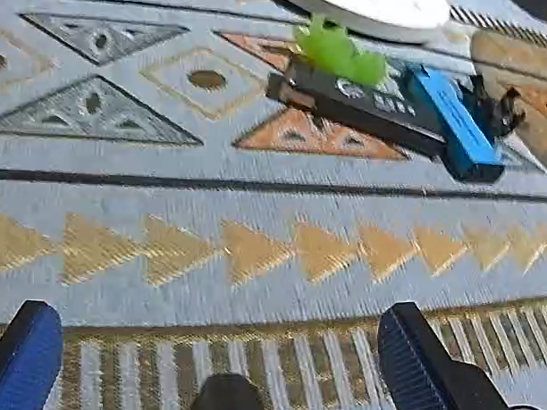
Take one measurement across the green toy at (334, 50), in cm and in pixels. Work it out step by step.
True size ≈ 4.8 cm
Edge pixels: (303, 28), (380, 84)
Size in the image = √((380 − 303)² + (84 − 28)²) = 95 px
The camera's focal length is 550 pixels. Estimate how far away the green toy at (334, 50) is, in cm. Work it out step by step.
Distance from the camera = focal length × true size ÷ size in the image = 550 × 4.8 ÷ 95 = 27.8 cm
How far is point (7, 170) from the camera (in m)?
0.18
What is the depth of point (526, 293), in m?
0.20
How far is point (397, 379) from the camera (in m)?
0.10
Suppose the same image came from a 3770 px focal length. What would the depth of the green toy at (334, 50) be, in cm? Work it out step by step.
Distance from the camera = focal length × true size ÷ size in the image = 3770 × 4.8 ÷ 95 = 190.5 cm
